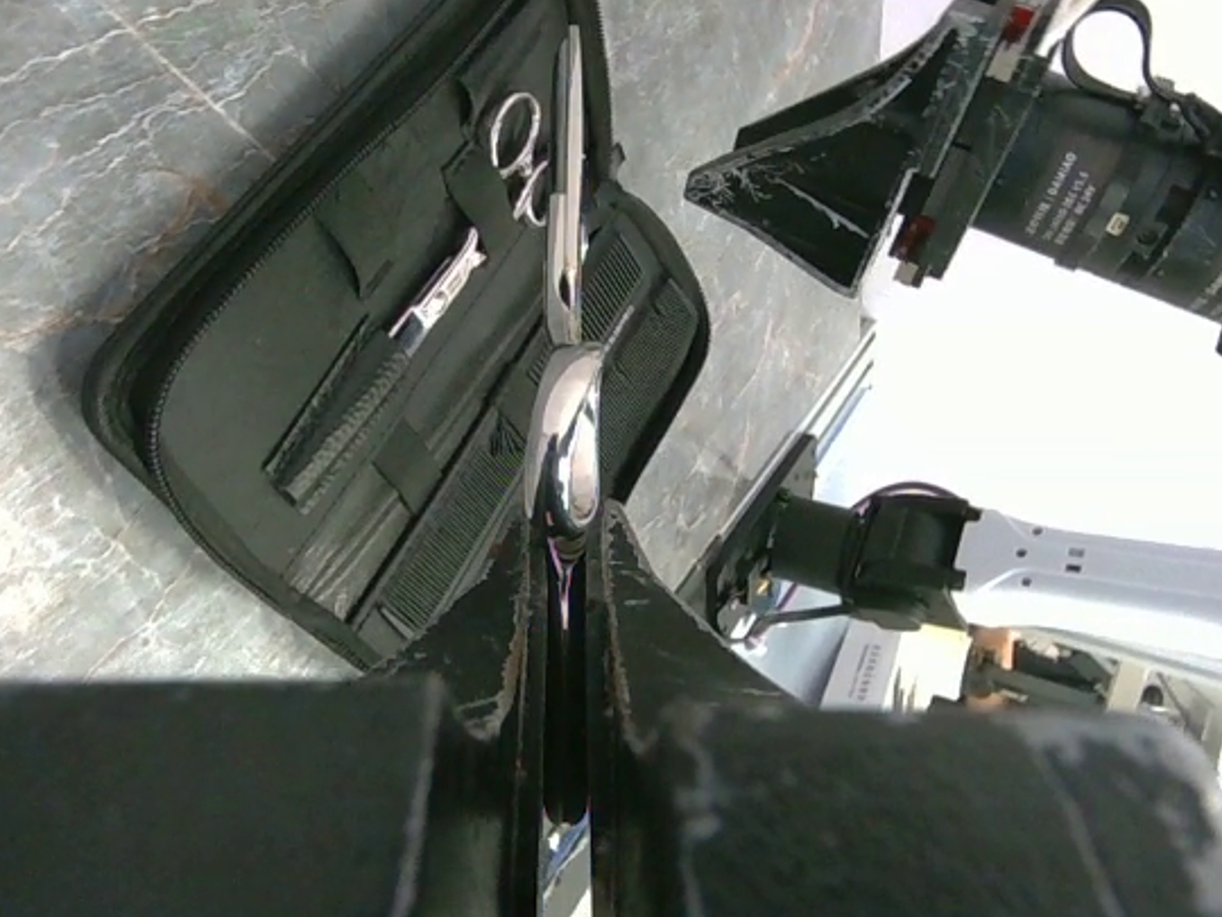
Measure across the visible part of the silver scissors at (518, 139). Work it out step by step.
Real size ≈ 4.2 cm
Edge pixels: (518, 91), (518, 218)
Size in the image = 218 − 91 = 127 px
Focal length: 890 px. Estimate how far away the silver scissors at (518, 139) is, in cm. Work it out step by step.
Distance = focal length × real size ÷ size in the image = 890 × 4.2 ÷ 127 = 29.4 cm
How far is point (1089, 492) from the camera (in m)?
0.853
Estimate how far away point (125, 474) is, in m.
0.213
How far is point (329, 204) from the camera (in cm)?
23.6
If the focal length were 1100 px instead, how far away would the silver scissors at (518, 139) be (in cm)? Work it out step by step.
Distance = focal length × real size ÷ size in the image = 1100 × 4.2 ÷ 127 = 36.4 cm
